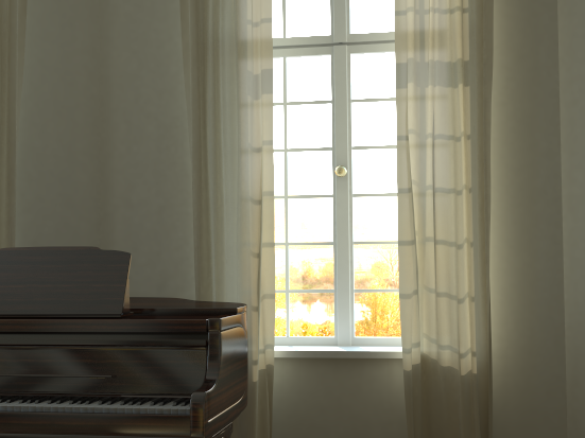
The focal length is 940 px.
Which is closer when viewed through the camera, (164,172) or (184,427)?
(184,427)

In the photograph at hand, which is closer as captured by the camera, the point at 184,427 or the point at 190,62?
the point at 184,427

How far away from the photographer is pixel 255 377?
17.0 ft

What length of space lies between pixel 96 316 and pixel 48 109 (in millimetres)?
2204

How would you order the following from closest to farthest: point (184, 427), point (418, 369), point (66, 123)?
point (184, 427)
point (418, 369)
point (66, 123)

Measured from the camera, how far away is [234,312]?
3.79 m

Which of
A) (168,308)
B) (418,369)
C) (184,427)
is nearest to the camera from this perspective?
(184,427)

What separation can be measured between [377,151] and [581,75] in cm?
126

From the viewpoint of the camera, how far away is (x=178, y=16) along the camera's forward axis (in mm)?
5643

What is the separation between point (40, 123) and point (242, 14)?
1335 millimetres

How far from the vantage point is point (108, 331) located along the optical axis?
359 centimetres

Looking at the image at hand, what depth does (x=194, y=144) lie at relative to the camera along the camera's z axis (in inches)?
211

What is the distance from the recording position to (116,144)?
18.6 feet

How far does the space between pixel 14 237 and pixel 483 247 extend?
101 inches

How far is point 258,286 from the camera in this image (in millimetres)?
5210

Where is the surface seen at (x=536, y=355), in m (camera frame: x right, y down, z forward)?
(1.35, 0.76, 5.21)

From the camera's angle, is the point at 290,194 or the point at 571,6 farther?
the point at 290,194

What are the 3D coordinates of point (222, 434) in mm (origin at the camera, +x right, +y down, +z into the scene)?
(-271, 831, 3621)

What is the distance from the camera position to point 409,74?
529cm

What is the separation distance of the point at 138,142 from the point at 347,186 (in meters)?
1.29

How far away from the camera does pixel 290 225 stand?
579cm

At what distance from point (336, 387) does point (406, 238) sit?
0.96 metres

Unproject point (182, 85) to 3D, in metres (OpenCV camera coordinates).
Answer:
(-0.66, -0.80, 5.62)
